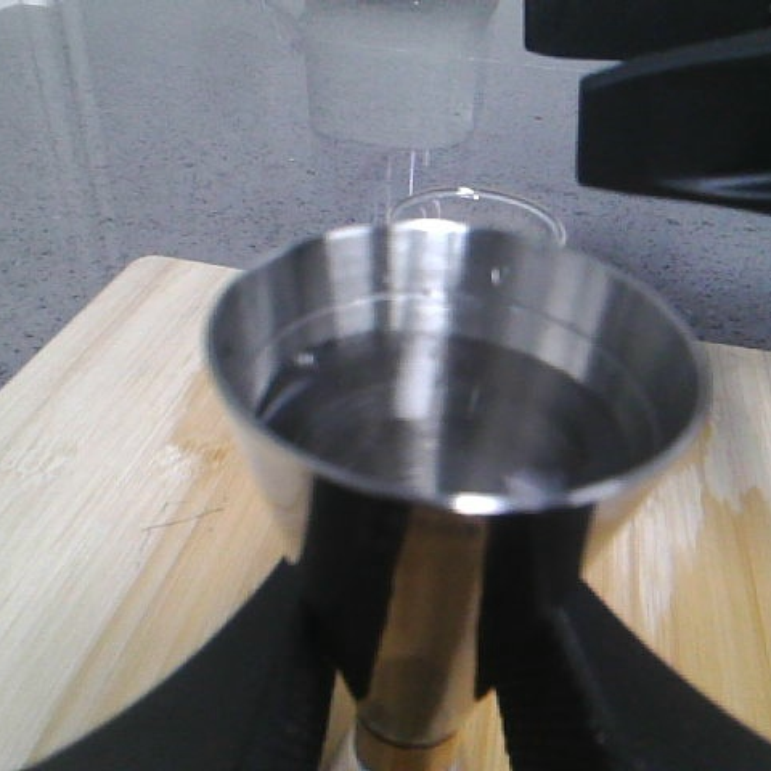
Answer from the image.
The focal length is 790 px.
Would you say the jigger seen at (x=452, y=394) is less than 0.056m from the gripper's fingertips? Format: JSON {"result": true}
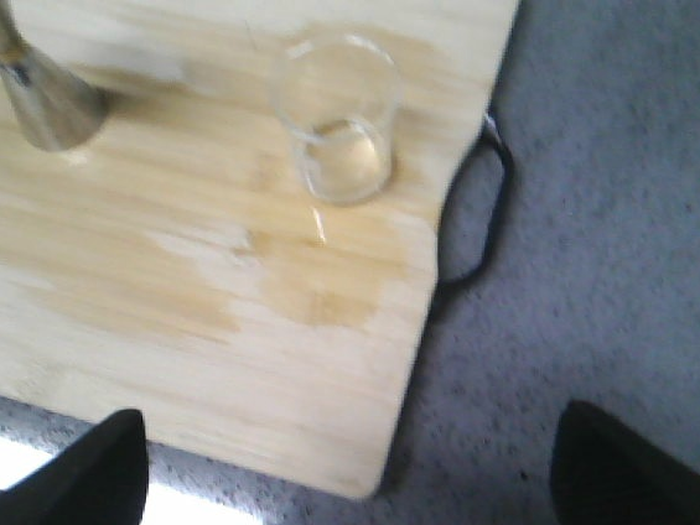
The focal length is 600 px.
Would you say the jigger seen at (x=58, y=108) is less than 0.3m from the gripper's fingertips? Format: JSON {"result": true}
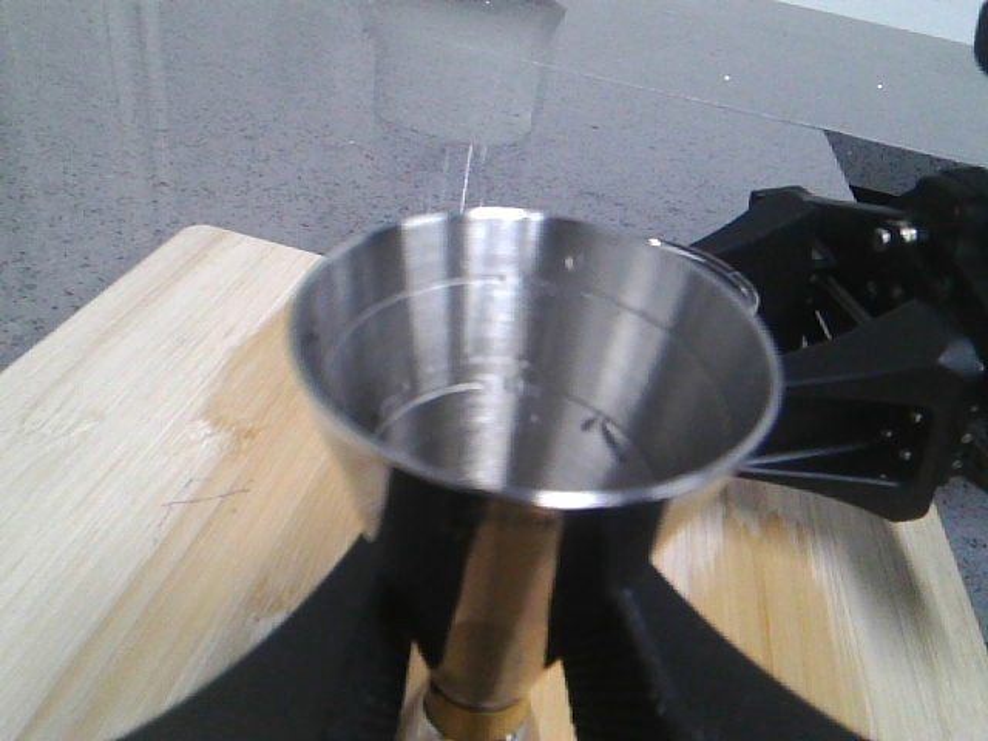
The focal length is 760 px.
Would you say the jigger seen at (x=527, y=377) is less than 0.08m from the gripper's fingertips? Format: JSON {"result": true}
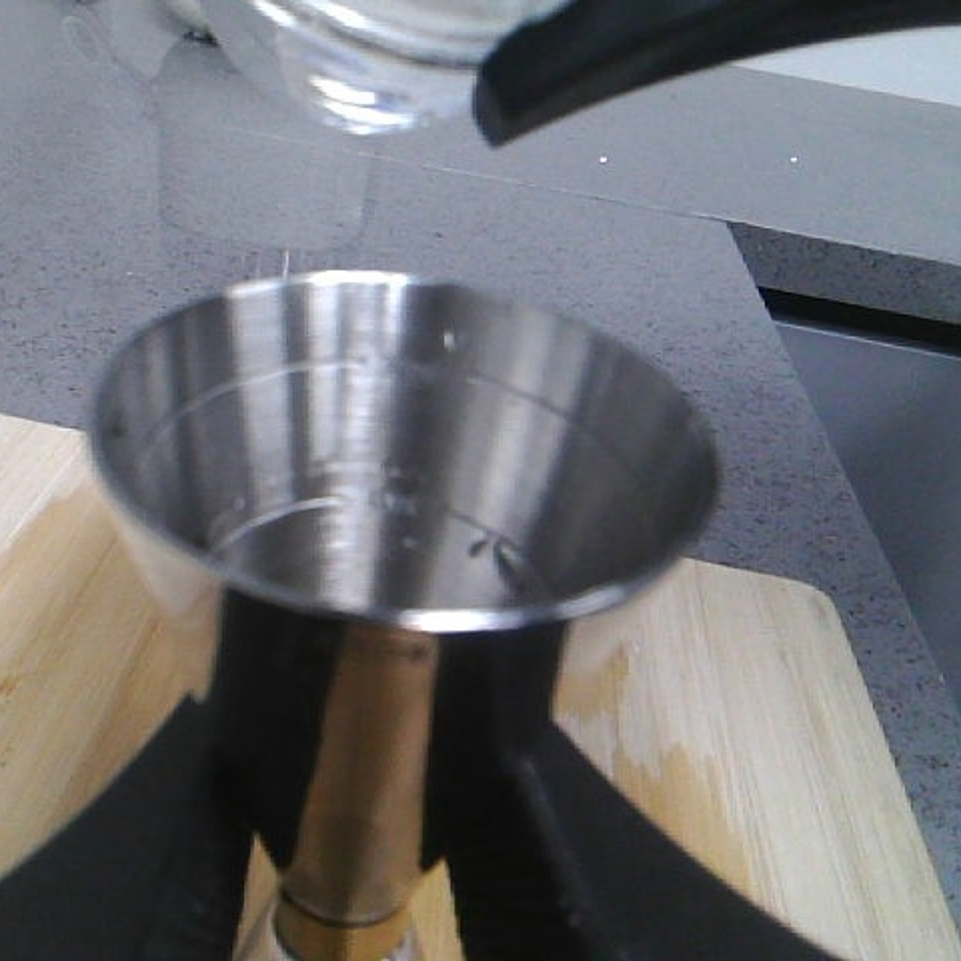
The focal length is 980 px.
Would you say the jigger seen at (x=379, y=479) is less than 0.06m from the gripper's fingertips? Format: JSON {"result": true}
